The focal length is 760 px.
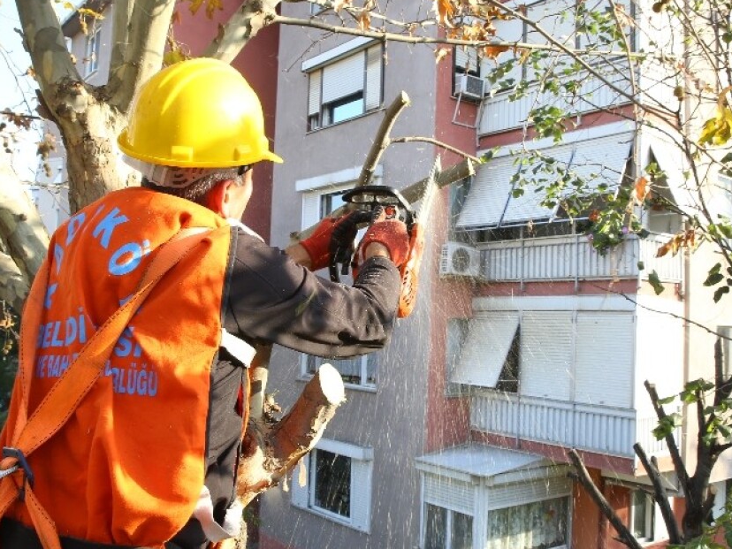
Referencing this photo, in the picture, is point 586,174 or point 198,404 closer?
point 198,404

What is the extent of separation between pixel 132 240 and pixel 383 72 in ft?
39.3

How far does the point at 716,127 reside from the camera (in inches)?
114

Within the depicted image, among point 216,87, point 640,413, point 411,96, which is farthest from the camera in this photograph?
point 411,96

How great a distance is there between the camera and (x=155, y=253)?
1.56 metres

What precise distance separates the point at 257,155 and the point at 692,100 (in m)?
8.09

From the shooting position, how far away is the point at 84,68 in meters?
18.2

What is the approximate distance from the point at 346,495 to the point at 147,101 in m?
12.6

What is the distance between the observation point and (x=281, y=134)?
15.5 m

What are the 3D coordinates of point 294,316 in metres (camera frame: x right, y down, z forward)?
(-0.15, 0.09, 1.62)

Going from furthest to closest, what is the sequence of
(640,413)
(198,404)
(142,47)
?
(640,413) > (142,47) > (198,404)

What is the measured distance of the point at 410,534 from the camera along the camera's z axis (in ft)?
40.1

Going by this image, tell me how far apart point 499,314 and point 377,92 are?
4436 millimetres

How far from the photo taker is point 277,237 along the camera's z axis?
614 inches

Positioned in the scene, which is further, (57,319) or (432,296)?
(432,296)

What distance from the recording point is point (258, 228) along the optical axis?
15964mm

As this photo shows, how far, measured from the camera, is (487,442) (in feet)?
40.6

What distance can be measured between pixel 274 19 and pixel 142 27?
0.69 meters

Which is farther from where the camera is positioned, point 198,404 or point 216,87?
point 216,87

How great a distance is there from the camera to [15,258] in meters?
2.74

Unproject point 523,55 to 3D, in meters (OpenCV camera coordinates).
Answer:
(0.90, -1.26, 4.35)

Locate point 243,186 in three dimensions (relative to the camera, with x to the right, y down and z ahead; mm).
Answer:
(-303, -216, 1876)

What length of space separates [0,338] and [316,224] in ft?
62.2
